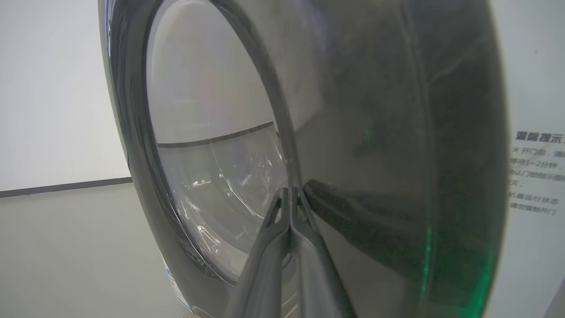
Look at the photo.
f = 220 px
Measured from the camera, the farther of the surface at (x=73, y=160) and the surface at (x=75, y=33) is the surface at (x=73, y=160).
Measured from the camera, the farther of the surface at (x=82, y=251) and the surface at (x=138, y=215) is the surface at (x=138, y=215).
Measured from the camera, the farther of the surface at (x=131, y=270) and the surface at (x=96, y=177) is the surface at (x=96, y=177).
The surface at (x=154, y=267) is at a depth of 66.7 centimetres.
